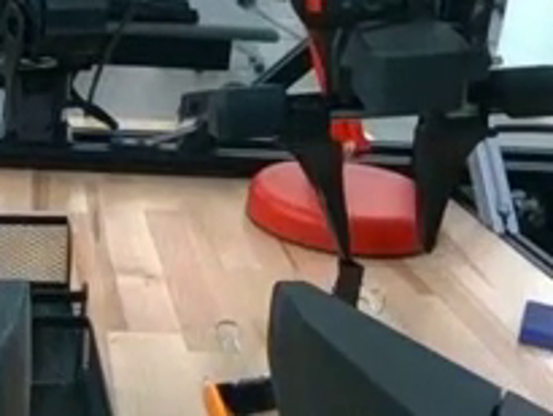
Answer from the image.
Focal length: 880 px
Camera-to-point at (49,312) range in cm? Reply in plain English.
The point at (49,312) sits 39.8 cm from the camera.
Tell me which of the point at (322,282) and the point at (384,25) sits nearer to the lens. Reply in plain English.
Checking the point at (322,282) against the point at (384,25), the one with less depth is the point at (384,25).
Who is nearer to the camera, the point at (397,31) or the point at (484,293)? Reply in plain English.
The point at (397,31) and the point at (484,293) differ in depth, and the closer of them is the point at (397,31).
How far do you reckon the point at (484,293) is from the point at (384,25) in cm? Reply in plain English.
The segment joining the point at (484,293) and the point at (384,25) has a length of 23.5 cm.
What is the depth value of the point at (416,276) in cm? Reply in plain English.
Measured from the camera, the point at (416,276) is 62.6 cm away.
